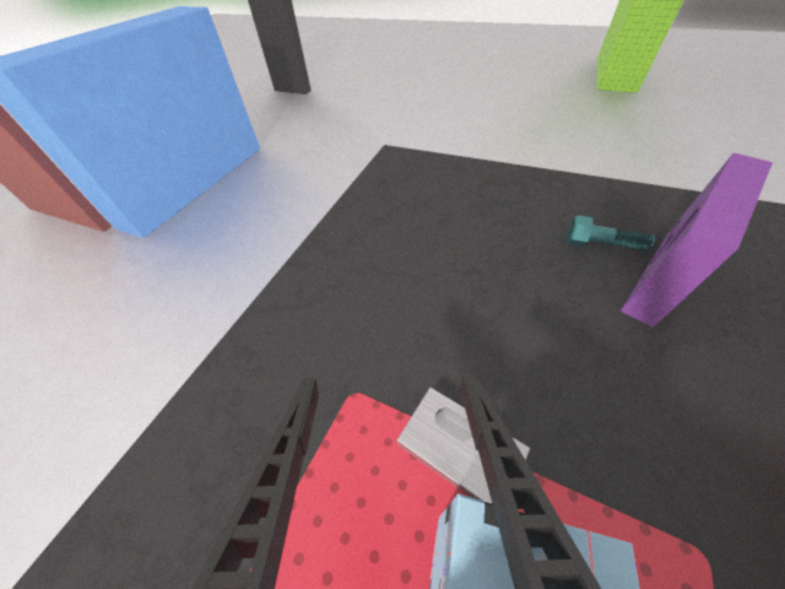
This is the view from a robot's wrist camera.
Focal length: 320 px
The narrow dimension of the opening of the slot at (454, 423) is 0.014 m.
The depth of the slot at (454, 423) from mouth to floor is 0.008 m.
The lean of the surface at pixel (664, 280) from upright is 0°.
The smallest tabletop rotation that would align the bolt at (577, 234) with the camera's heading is 67°.
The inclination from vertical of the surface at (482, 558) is 90°.
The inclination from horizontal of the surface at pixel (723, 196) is 0°.
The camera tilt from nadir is 39°.
